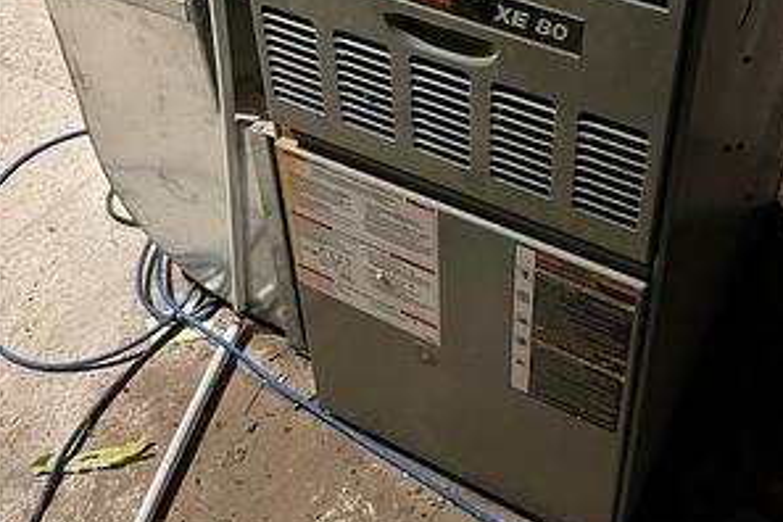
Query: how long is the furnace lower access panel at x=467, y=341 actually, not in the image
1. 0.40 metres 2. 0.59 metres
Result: 2. 0.59 metres
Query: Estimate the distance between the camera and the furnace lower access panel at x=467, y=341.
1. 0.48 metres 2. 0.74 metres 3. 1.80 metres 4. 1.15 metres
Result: 3. 1.80 metres
